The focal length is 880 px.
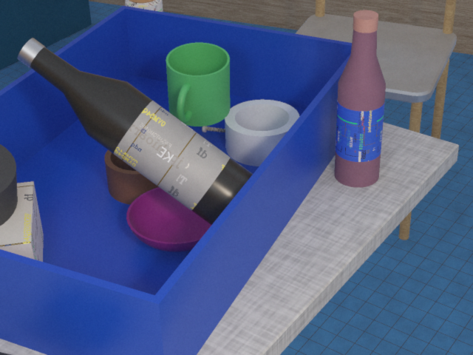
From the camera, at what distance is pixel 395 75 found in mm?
2279

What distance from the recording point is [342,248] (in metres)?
1.053

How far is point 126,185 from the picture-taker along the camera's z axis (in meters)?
1.120

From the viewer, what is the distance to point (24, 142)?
1.217 meters

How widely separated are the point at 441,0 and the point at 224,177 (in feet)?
8.514

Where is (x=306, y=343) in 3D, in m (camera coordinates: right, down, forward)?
(0.168, 0.400, 2.114)

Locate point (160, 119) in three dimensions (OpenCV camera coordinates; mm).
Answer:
(-85, -65, 980)

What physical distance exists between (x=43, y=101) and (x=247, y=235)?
425 millimetres

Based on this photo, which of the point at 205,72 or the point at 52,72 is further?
the point at 205,72

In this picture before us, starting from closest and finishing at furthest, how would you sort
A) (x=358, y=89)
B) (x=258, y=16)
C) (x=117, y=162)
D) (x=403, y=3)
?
(x=358, y=89) < (x=117, y=162) < (x=403, y=3) < (x=258, y=16)

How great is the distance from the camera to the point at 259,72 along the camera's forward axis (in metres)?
1.337

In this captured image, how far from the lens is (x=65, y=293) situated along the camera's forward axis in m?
0.848

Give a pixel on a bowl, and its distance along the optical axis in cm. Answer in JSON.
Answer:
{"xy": [165, 222], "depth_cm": 109.5}

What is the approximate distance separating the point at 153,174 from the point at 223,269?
14.1cm

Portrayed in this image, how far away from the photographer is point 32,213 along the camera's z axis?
98.7 centimetres

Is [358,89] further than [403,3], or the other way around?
[403,3]

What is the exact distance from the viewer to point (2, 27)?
3.353 meters

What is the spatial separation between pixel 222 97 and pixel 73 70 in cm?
26.4
